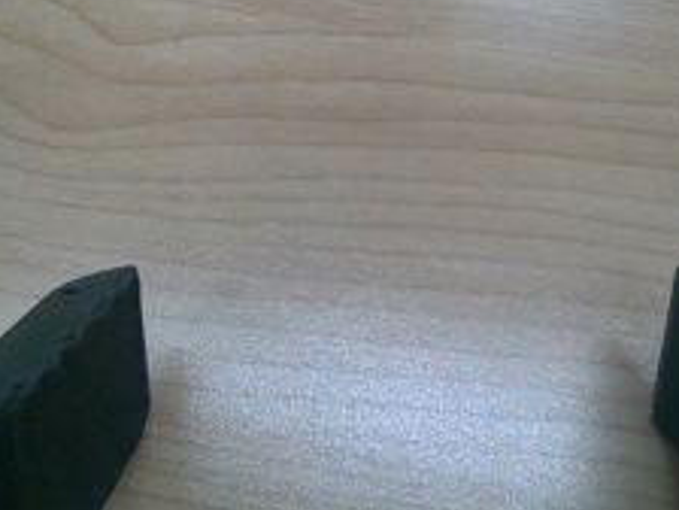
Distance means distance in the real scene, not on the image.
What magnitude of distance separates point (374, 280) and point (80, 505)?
0.06 m

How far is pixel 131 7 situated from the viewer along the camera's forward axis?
5.88 inches

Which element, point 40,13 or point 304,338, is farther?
point 40,13

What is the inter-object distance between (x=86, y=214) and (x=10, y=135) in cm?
2.7

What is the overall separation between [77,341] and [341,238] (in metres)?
0.06

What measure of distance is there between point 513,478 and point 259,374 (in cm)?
4.3

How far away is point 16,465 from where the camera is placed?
0.06 metres

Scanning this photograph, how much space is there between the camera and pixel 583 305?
113 millimetres

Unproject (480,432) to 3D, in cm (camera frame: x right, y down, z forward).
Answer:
(2.2, 2.8, 10.3)

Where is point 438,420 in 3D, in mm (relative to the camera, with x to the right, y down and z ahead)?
(16, 26, 104)

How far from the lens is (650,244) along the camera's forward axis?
11.9 centimetres

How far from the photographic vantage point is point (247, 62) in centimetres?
14.1

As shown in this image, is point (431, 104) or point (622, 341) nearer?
point (622, 341)

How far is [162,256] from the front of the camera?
0.388 ft

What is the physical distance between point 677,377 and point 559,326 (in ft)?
0.09

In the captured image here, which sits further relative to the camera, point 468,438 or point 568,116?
point 568,116

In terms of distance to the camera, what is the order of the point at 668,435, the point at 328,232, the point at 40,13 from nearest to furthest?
the point at 668,435, the point at 328,232, the point at 40,13

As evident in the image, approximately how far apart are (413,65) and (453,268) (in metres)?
0.05

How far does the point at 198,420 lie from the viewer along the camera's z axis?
0.342 ft

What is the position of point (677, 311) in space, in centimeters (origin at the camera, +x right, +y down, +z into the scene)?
(4.4, 0.7, 8.5)

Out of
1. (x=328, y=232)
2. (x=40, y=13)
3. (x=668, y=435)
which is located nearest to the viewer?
(x=668, y=435)

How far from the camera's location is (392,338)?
0.11m

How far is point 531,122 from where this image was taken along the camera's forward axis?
133 mm
